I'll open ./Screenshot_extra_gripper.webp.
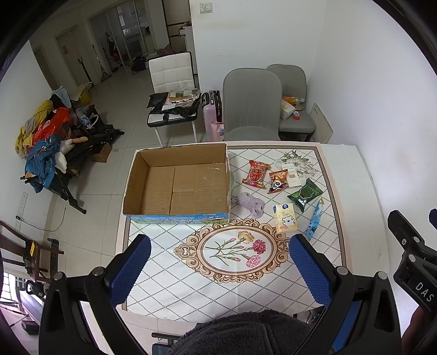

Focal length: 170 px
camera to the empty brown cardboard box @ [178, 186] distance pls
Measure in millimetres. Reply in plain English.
Close to 617 millimetres.
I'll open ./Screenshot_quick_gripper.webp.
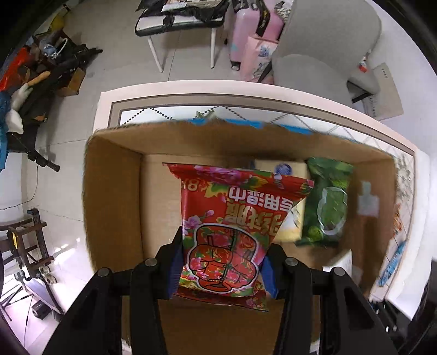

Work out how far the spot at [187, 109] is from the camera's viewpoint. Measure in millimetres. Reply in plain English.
Around 218 millimetres.
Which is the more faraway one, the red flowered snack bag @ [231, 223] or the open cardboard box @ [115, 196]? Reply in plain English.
It's the open cardboard box.
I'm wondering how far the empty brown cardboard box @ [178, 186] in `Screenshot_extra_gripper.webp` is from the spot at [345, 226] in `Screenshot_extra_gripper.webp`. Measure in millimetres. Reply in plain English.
Around 689 millimetres.
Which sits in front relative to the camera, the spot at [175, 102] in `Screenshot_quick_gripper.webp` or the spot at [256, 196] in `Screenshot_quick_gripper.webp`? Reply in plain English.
The spot at [256, 196] in `Screenshot_quick_gripper.webp` is closer to the camera.
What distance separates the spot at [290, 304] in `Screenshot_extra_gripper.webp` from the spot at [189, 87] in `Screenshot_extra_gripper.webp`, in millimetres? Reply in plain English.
It's about 1731 millimetres.
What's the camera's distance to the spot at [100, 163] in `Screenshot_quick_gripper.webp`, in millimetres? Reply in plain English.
The camera is 123 millimetres from the spot at [100, 163] in `Screenshot_quick_gripper.webp`.
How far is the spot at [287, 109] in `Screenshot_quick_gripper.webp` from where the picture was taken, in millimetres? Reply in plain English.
224 millimetres from the camera.
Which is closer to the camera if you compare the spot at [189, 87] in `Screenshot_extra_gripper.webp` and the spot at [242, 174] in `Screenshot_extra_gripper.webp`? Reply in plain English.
The spot at [242, 174] in `Screenshot_extra_gripper.webp` is closest.
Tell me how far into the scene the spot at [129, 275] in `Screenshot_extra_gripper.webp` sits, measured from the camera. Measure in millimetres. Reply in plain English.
It's about 76 millimetres away.
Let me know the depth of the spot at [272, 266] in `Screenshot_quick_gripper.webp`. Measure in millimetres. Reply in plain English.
Depth: 79 millimetres.
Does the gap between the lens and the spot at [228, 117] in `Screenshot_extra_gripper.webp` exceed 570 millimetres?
Yep.
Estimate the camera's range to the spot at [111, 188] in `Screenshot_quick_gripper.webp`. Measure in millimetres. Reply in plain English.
Looks like 145 millimetres.
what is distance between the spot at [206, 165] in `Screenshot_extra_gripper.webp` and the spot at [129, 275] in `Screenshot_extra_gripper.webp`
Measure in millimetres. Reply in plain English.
Approximately 596 millimetres.
